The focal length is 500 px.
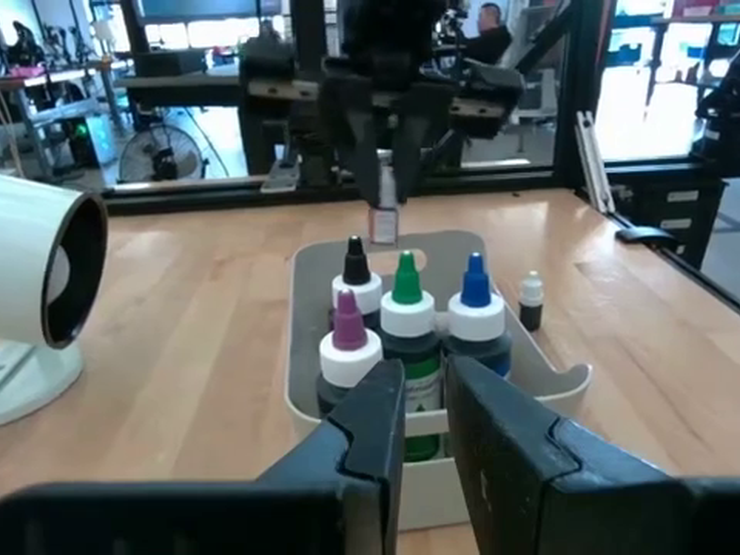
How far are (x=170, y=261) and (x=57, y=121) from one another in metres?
3.820

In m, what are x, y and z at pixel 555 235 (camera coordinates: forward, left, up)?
(0.574, -0.214, 0.049)

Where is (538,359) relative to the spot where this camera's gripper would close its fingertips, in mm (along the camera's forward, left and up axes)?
(169, -83, -26)

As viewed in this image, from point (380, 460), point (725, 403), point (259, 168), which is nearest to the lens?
point (380, 460)

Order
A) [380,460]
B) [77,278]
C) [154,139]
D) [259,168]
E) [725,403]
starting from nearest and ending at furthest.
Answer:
[380,460]
[725,403]
[77,278]
[259,168]
[154,139]

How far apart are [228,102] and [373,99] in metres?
0.926

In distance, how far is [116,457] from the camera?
0.990 feet

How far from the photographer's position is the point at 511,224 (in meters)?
0.614

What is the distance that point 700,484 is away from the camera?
0.035 m

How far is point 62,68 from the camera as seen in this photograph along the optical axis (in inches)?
149.11

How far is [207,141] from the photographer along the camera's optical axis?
3.338 metres

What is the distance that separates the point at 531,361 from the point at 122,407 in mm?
272

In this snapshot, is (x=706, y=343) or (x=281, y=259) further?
(x=281, y=259)

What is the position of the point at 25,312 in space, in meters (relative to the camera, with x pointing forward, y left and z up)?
(0.294, 0.203, -0.020)

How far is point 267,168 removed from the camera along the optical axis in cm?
112.6

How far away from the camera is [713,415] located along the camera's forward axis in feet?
0.991

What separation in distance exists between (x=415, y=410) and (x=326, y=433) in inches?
6.31

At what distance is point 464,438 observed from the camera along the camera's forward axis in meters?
0.090

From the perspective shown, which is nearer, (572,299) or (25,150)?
(572,299)

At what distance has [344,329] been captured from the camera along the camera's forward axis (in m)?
0.212

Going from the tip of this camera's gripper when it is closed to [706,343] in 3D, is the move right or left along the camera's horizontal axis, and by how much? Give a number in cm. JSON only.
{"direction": "right", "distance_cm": 24.1}

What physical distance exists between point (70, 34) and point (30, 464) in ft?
15.006

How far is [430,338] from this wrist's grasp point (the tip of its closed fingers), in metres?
0.136

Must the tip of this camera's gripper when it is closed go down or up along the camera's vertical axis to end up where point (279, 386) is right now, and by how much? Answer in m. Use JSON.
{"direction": "down", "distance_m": 0.057}

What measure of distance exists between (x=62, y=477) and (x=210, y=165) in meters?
3.281

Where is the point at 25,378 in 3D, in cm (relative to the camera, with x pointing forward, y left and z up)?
(36.2, 25.1, -7.3)
